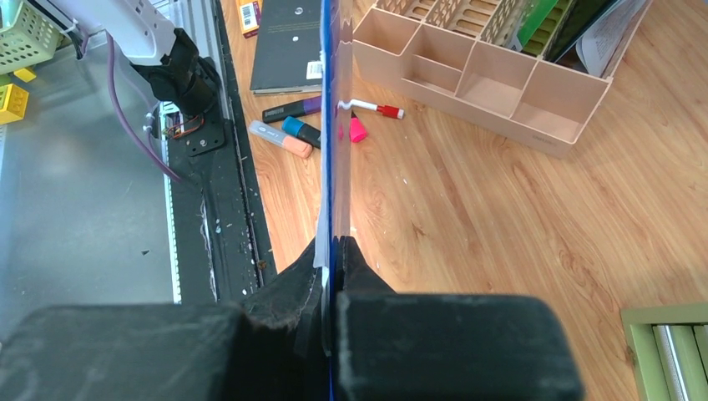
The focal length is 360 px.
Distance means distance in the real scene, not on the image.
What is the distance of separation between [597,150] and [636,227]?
0.356ft

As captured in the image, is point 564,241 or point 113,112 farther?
point 113,112

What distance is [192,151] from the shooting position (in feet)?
1.962

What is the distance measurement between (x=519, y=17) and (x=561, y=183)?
21.8cm

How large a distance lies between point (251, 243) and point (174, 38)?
0.306m

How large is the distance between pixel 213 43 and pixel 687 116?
2.499 feet

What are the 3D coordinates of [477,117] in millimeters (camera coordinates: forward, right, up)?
(499, 177, 113)

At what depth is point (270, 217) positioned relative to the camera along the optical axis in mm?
534

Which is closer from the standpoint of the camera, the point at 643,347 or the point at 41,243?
the point at 643,347

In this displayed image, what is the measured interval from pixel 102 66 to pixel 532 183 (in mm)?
828

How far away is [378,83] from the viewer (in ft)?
1.887

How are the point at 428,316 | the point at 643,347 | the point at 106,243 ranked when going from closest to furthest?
the point at 428,316, the point at 643,347, the point at 106,243

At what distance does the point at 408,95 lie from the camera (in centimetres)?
55.2

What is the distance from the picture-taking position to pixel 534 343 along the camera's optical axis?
0.032 metres

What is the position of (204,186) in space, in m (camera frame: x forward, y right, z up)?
(0.573, -0.233, 0.019)

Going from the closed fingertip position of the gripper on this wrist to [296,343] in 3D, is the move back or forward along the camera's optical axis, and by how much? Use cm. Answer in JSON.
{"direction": "back", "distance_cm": 9.3}

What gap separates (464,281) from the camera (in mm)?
449

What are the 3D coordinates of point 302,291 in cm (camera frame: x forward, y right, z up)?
(8.7, -1.2, -2.2)

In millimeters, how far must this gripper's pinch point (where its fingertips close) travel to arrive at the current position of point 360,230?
351

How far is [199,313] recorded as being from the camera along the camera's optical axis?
0.034 metres

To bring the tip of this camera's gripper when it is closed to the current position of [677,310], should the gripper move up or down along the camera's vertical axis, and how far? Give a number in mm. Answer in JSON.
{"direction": "down", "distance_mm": 81}

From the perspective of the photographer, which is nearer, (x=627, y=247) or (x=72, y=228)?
(x=627, y=247)

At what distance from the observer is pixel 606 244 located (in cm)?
43.1

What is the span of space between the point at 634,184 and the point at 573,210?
84mm

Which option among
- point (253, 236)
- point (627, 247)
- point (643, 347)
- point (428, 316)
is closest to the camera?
point (428, 316)

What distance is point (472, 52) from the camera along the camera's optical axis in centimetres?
46.4

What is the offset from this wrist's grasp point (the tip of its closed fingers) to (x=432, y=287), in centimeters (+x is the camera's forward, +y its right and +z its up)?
(30.5, 11.1, -9.5)
